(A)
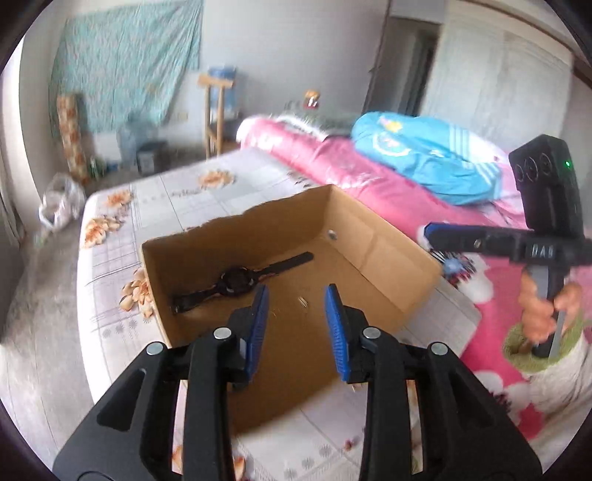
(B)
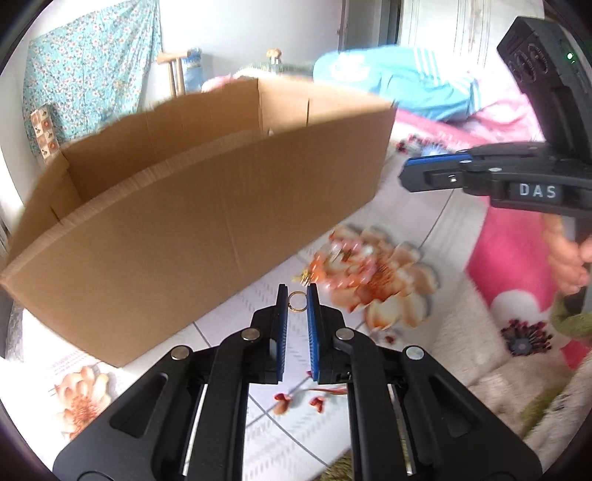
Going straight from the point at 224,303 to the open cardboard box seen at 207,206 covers 88 mm.
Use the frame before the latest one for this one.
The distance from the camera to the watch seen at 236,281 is 314 mm.
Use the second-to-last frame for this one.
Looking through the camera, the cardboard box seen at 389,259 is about 317 mm away.
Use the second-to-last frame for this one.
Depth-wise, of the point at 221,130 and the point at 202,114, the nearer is the point at 221,130.
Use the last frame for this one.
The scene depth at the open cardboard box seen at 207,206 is 98 mm.
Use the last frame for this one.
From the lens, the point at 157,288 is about 102 mm away.
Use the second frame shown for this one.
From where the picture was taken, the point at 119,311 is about 89 mm away.
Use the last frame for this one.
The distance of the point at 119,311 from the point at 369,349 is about 121 mm.
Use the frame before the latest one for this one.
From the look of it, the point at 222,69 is 1390 mm from the camera.
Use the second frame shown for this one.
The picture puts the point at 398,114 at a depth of 463 mm.
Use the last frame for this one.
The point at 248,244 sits 138 mm from the camera.
